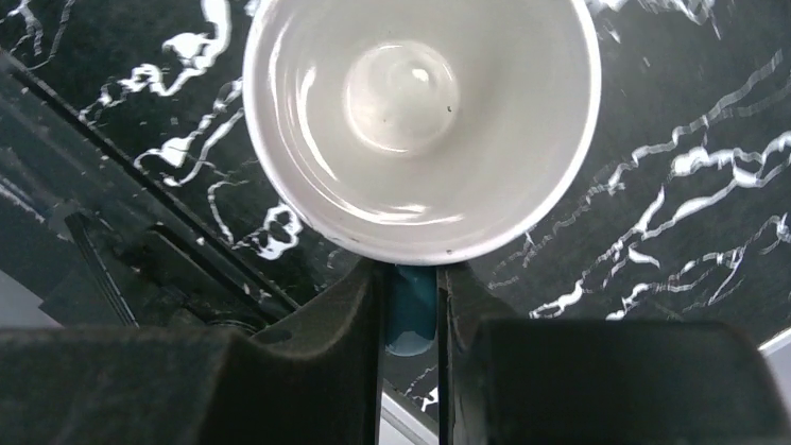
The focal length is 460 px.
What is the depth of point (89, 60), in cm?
25.2
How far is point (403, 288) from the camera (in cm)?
12.5
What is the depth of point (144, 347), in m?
0.032
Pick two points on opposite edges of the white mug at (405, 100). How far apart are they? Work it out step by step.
True size ≈ 7.8 cm
Opposite edges: (244, 100), (598, 100)
Apparent size = 598 - 244 = 354 px
